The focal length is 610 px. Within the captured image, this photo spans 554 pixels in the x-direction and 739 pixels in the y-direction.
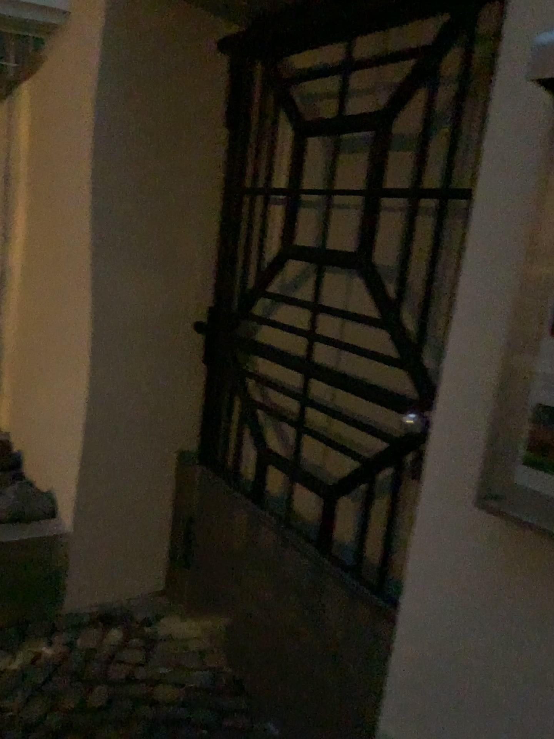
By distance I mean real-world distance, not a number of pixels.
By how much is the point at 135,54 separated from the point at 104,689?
194 centimetres

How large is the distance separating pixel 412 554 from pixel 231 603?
129cm

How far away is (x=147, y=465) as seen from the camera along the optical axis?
223cm

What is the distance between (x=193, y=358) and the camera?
2.22 meters

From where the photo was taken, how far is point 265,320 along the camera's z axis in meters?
1.94

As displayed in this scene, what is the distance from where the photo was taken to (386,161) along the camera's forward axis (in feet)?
5.15

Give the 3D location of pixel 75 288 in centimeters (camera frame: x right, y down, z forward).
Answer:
(-77, -28, 236)

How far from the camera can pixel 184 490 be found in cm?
228

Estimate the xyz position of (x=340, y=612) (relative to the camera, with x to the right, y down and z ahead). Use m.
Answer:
(0.17, 0.66, 1.61)

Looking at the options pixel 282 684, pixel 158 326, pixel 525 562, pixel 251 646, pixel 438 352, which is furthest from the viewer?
pixel 158 326

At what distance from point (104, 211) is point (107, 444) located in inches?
31.5

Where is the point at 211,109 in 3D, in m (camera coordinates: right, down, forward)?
(-0.22, -0.84, 2.05)

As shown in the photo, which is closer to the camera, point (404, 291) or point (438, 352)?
point (438, 352)

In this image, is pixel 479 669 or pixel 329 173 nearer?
pixel 479 669

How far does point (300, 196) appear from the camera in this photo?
1.91 m

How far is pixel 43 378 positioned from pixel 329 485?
5.06 ft

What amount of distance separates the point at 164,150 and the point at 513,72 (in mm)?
1406

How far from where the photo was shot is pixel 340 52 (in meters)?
1.74

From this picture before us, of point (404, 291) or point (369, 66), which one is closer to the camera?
point (404, 291)

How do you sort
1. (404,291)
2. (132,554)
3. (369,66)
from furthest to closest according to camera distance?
(132,554)
(369,66)
(404,291)

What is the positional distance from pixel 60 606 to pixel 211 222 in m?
1.45

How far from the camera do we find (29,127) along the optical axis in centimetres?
321

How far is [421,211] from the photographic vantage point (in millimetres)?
1545
